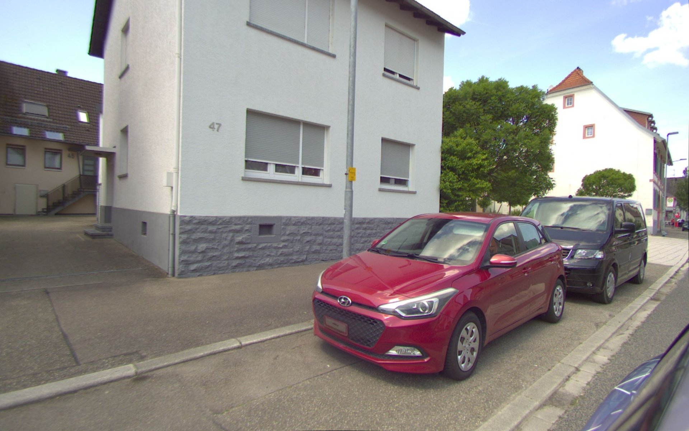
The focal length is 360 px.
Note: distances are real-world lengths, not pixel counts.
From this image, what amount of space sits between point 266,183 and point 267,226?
0.89 meters

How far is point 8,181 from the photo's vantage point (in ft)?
69.6

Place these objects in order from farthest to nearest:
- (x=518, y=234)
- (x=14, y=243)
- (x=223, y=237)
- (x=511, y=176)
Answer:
(x=511, y=176) > (x=14, y=243) > (x=223, y=237) > (x=518, y=234)

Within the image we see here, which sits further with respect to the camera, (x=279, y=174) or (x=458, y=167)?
(x=458, y=167)

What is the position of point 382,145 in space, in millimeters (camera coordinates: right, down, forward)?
(1157, -1739, 9793)

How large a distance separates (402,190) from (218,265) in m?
5.61

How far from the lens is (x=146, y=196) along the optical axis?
830 cm

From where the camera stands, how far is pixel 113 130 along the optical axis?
1151 centimetres

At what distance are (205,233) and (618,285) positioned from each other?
8202 mm

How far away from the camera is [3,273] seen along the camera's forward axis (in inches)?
247

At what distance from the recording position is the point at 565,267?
5.08 m

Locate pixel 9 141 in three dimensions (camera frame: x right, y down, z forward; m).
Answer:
(-19.64, -4.01, 21.18)

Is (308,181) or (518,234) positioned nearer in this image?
(518,234)

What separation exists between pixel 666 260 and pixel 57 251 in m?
19.0

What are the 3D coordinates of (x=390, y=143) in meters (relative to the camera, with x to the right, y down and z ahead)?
(1.46, -1.86, 10.22)

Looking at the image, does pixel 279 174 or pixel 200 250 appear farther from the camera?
pixel 279 174

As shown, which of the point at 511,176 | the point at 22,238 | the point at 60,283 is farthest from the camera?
the point at 511,176

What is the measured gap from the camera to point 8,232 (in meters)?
12.2

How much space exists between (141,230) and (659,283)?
39.3 ft

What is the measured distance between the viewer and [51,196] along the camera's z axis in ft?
73.9

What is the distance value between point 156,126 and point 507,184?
11.8m

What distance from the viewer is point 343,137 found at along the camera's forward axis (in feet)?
29.2

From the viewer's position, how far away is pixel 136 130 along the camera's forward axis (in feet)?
29.8
